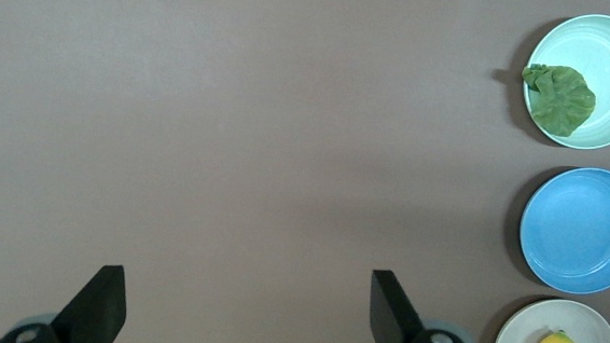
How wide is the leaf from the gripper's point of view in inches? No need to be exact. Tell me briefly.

Somewhere near 4in.

